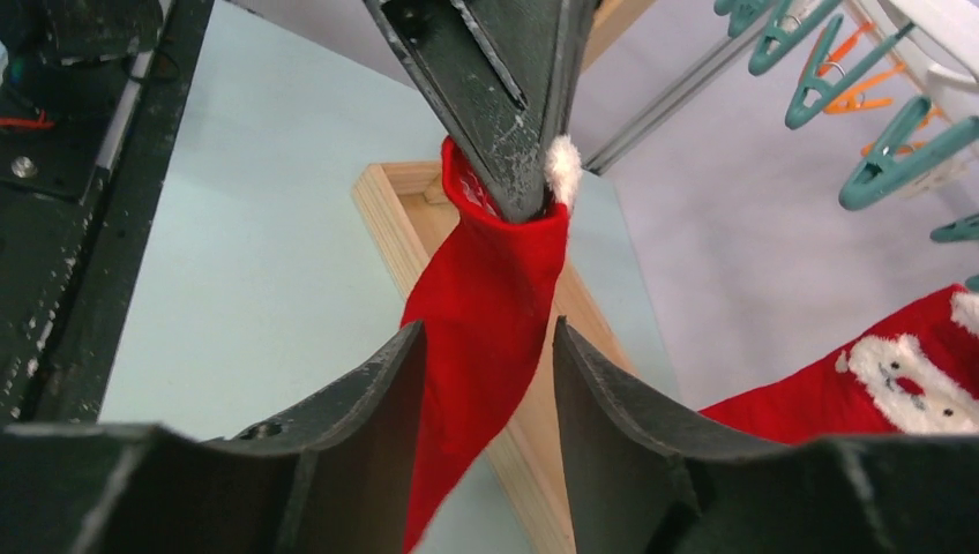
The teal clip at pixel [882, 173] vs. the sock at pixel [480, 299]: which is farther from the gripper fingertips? The teal clip.
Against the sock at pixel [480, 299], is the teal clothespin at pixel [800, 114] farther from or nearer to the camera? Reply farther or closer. Farther.
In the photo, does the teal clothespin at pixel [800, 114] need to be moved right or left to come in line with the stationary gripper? Left.
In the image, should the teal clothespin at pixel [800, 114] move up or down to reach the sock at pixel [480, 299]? Down.
